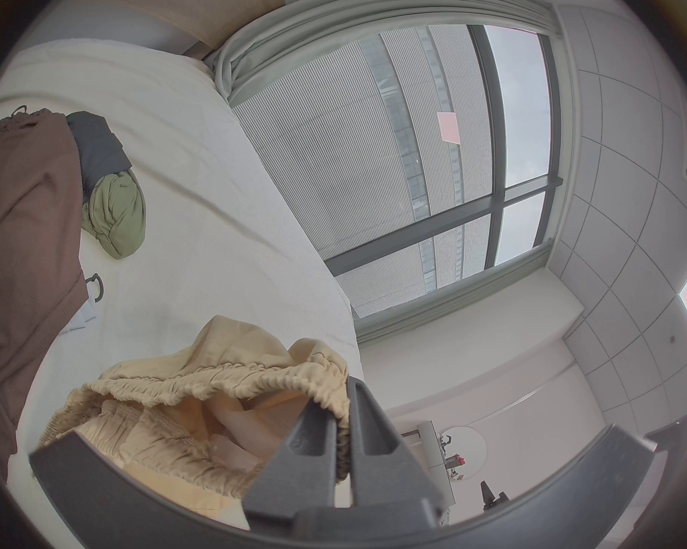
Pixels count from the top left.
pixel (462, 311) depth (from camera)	6.7 ft
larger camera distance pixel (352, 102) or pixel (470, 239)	pixel (470, 239)
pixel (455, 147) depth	3.7 ft
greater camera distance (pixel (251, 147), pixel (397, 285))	pixel (397, 285)
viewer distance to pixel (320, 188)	4.0 ft
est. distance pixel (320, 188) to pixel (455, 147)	3.3 ft
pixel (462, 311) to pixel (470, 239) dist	2.9 ft
